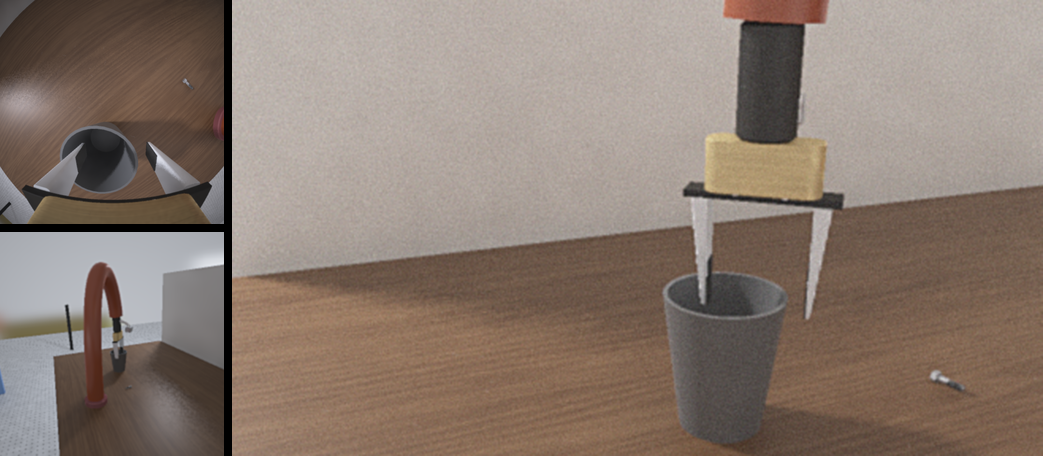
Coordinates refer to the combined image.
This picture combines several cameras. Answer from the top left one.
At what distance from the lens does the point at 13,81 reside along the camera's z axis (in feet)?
0.727

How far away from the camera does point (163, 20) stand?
7.70 inches

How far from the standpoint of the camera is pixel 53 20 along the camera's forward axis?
0.672ft

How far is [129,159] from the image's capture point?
0.461ft

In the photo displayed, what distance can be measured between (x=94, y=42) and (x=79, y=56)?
0.042 meters

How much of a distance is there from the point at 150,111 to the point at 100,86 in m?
0.106

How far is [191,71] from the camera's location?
204 mm

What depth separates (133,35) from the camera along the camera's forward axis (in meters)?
0.203

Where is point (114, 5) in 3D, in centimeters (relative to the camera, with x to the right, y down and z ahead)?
(0.4, -25.6, 19.7)

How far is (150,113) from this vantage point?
0.707 ft

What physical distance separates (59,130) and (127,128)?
14.1cm

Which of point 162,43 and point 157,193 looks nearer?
point 162,43

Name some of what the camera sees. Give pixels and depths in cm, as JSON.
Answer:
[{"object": "cup", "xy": [102, 158], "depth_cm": 20.0}, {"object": "bolt", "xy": [187, 83], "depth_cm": 20.0}]

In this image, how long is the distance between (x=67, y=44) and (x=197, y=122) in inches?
13.23

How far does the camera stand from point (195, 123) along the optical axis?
0.700 feet

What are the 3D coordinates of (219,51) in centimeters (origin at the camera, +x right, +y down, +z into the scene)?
(29.5, -16.8, 19.3)

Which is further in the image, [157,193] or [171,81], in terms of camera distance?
[157,193]
